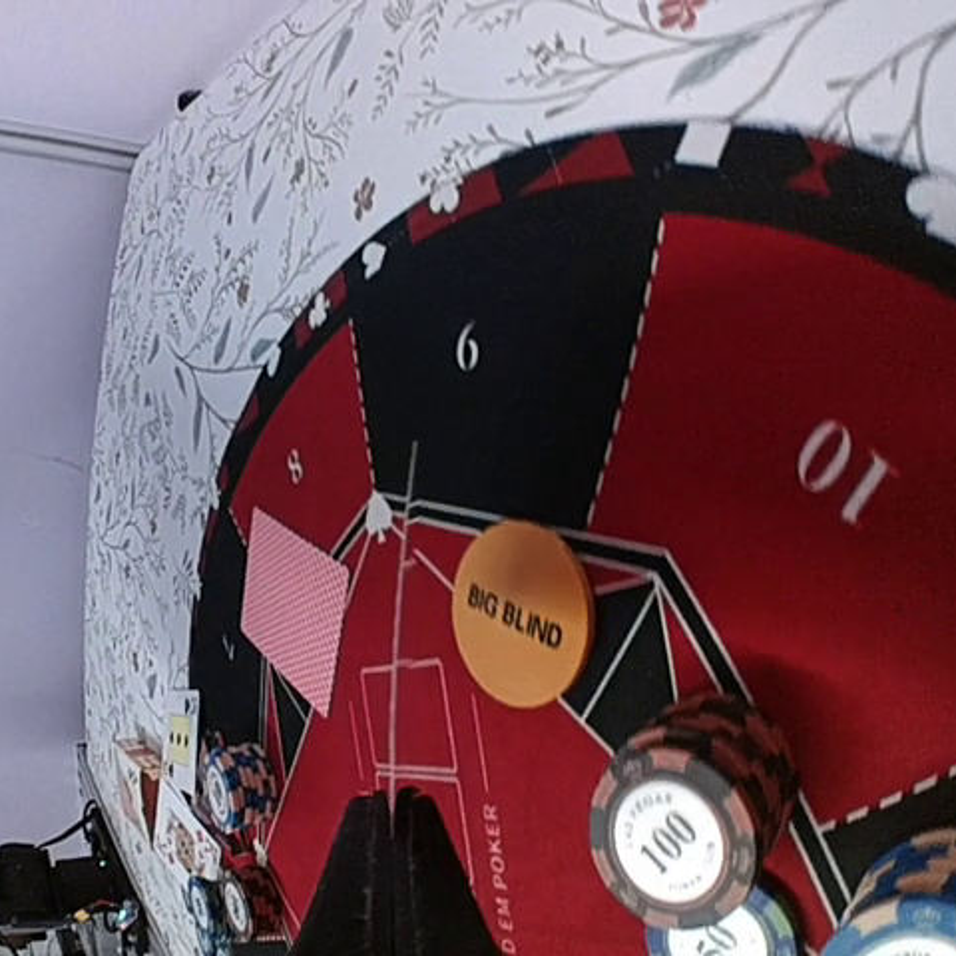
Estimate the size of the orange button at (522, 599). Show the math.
True span ≈ 4.8 cm
Edge pixels: (522, 522), (522, 706)
Apparent span = 706 - 522 = 184 px
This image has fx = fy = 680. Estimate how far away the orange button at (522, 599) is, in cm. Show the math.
Distance = focal length × true span / apparent span = 680 × 4.8 / 184 = 17.7 cm
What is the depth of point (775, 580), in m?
0.117
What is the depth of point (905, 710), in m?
0.092
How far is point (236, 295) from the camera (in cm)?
35.7
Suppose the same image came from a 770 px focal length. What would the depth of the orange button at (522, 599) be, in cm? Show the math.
Distance = focal length × true span / apparent span = 770 × 4.8 / 184 = 20.1 cm
